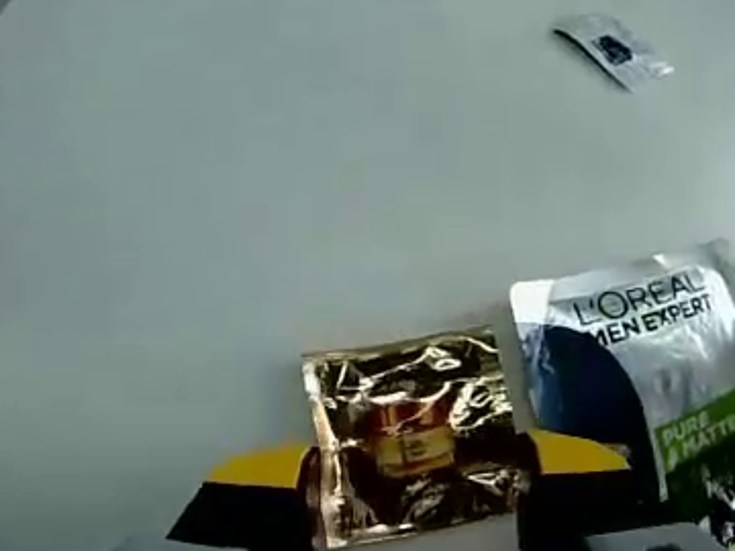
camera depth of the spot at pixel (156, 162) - 182 mm.
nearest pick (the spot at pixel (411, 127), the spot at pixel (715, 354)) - The spot at pixel (715, 354).
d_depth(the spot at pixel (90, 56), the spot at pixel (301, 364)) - 87 mm.
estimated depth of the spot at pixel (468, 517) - 115 mm.
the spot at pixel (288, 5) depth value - 230 mm.
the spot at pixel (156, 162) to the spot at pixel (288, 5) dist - 135 mm.
